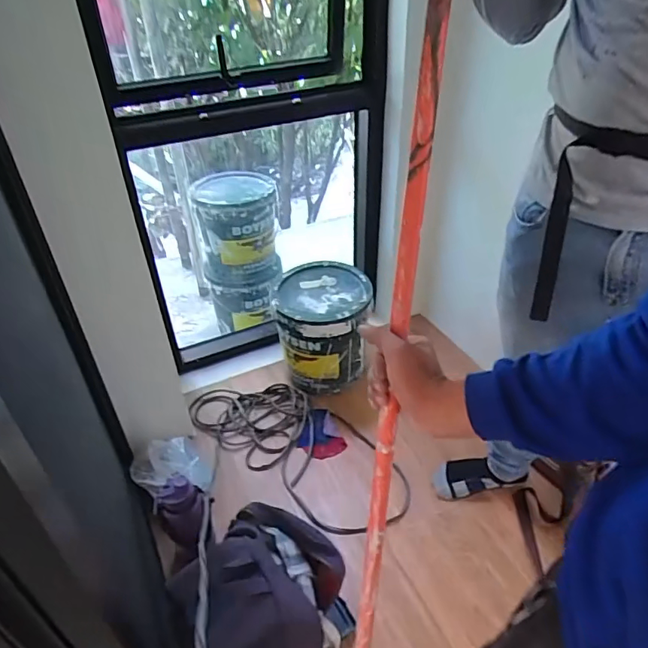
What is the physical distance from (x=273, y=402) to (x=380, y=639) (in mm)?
770

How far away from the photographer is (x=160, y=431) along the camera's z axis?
5.082ft

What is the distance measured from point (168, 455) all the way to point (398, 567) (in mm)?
642

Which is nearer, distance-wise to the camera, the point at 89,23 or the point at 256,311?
the point at 89,23

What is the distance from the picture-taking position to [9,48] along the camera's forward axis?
0.94 meters

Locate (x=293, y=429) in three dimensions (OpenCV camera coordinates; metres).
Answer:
(-0.095, 0.329, 1.591)

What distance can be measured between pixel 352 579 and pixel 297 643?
44.1cm

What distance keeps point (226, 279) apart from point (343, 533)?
1102mm

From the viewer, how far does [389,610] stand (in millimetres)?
1138

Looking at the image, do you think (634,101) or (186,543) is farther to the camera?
(186,543)

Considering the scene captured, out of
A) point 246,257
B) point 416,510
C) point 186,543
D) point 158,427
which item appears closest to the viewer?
point 186,543

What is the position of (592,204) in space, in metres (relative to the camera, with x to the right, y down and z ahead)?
(0.362, -0.161, 0.688)

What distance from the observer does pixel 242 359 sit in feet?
6.09

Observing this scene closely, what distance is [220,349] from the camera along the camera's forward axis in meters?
1.87

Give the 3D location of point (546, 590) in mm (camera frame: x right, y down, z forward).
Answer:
(179, 214, 409)

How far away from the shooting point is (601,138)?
0.62 m

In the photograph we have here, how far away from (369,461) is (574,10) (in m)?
1.21

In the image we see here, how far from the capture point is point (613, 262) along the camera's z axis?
2.279 ft

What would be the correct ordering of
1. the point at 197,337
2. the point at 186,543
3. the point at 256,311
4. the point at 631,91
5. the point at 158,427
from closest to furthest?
the point at 631,91
the point at 186,543
the point at 158,427
the point at 256,311
the point at 197,337

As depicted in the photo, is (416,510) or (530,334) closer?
(530,334)

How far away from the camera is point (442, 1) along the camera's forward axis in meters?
0.43

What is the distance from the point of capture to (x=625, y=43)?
1.872 ft

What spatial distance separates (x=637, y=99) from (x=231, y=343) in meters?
1.53
